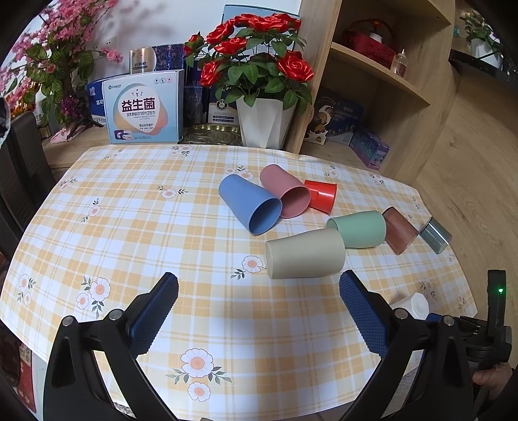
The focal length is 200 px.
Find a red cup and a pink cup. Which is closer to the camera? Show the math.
Red cup: at (320, 196), depth ≈ 38.0 cm
Pink cup: at (285, 191), depth ≈ 33.4 cm
Depths: 33.4 < 38.0
Closer: pink cup
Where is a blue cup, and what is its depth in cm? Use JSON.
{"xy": [249, 207], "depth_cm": 29.8}
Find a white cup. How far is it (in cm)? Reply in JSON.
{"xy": [413, 304], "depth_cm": 20.5}
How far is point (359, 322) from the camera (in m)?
0.080
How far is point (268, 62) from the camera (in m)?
0.339
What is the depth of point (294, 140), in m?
0.532
